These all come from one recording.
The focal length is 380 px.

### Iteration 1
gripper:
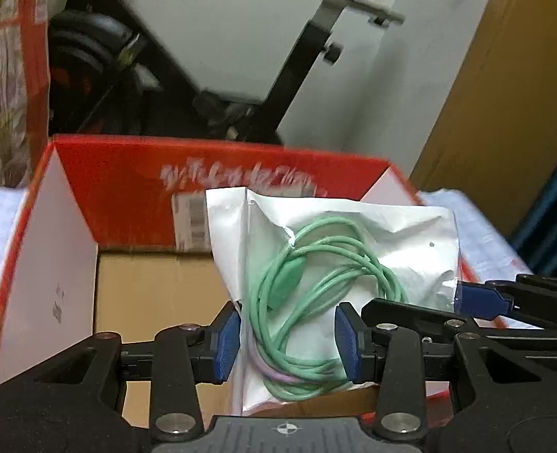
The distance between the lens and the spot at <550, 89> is fifty-five centimetres.

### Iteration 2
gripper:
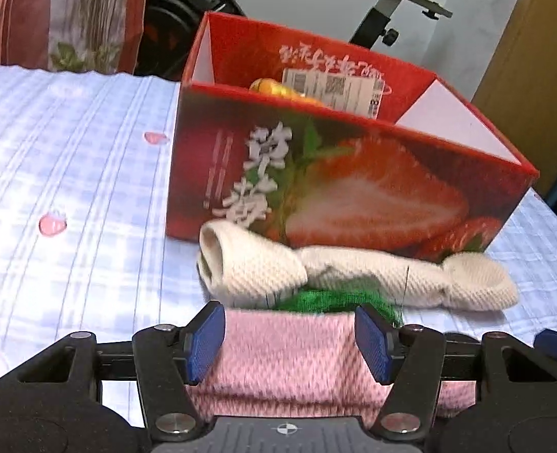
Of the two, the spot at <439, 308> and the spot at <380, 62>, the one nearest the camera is the spot at <439, 308>.
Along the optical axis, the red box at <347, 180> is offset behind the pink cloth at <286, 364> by twelve centimetres.

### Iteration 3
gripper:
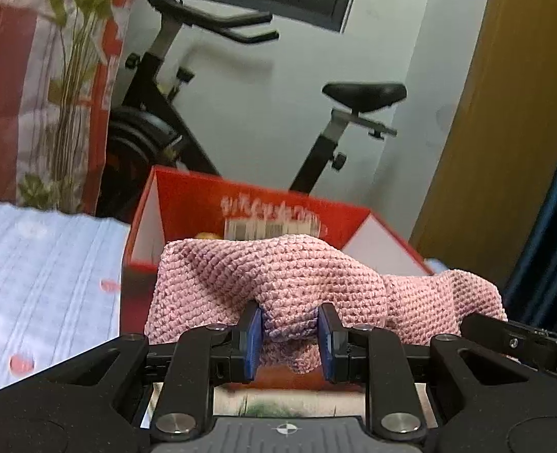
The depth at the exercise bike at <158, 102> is one hundred five centimetres.
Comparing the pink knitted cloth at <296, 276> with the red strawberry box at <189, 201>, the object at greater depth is the red strawberry box.
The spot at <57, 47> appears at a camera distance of sixty-two centimetres.
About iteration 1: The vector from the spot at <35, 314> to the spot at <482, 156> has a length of seventy-four centimetres.
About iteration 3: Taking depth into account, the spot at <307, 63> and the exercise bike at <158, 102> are fifty-five centimetres apart.

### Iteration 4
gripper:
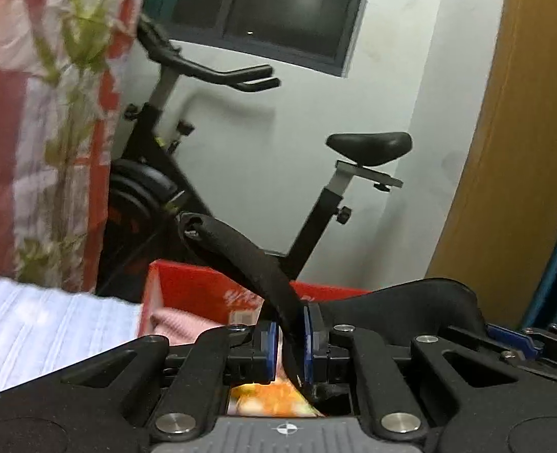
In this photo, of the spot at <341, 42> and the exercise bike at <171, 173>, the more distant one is the spot at <341, 42>.

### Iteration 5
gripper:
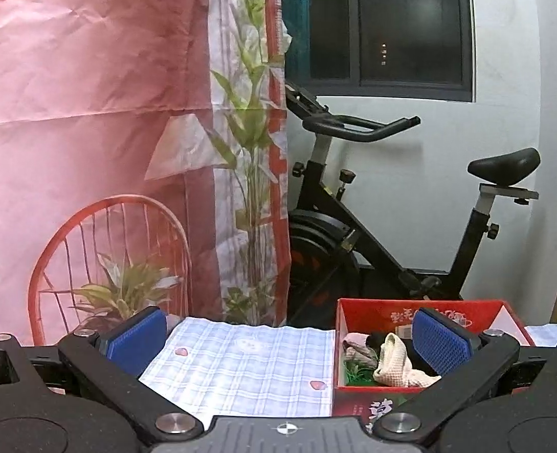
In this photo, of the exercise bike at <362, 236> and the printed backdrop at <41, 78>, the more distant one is the exercise bike.
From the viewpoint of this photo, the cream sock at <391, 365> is forty-five centimetres away.

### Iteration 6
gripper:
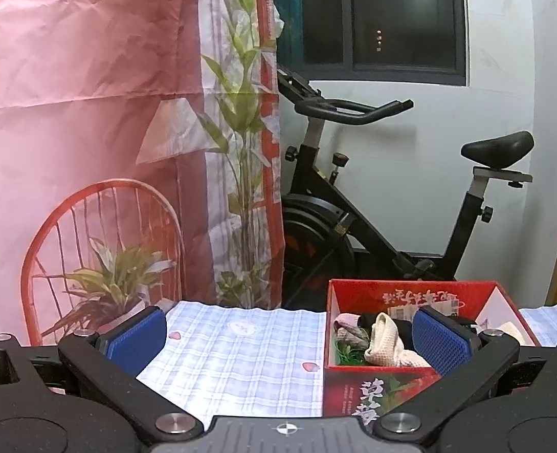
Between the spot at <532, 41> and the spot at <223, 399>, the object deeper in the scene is the spot at <532, 41>.
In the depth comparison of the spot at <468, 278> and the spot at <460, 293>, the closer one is the spot at <460, 293>.
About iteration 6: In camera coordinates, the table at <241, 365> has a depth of sixty-two centimetres.
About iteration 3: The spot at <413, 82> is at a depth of one hundred twenty-one centimetres.
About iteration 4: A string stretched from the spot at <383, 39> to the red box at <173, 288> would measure one hundred sixteen centimetres.
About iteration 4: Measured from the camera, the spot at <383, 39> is one hundred twenty centimetres away.
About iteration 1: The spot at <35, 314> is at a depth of eighteen centimetres.
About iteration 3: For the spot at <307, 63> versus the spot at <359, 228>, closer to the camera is the spot at <359, 228>.
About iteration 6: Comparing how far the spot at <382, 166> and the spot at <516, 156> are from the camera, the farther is the spot at <382, 166>.
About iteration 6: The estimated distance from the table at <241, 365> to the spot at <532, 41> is one hundred forty-three centimetres.
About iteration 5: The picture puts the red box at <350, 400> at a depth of forty-two centimetres.
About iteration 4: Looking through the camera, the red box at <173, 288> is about forty-four centimetres away.
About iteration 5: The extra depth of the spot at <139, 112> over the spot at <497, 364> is fifty-five centimetres.
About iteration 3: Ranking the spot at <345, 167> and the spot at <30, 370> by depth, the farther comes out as the spot at <345, 167>.
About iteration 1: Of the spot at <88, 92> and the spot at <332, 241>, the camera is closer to the spot at <332, 241>.
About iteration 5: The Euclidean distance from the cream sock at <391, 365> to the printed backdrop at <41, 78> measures sixty-two centimetres.
